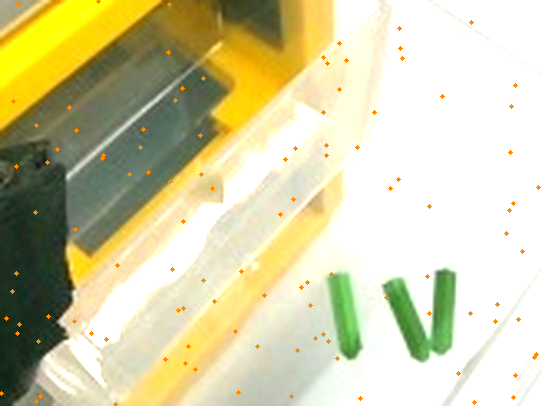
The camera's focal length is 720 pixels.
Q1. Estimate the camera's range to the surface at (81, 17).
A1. It's about 15.3 cm away.

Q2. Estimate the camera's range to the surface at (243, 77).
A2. Somewhere near 25.7 cm.

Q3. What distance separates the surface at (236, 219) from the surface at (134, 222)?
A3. It's about 5.5 cm.

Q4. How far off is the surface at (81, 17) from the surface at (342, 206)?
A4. They're about 13.5 cm apart.

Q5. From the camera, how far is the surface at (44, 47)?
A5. About 15.1 cm.

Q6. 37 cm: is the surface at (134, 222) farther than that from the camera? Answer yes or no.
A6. No

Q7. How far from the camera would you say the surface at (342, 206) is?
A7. Estimated at 26.4 cm.

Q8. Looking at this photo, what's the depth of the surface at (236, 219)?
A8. The depth is 19.2 cm.

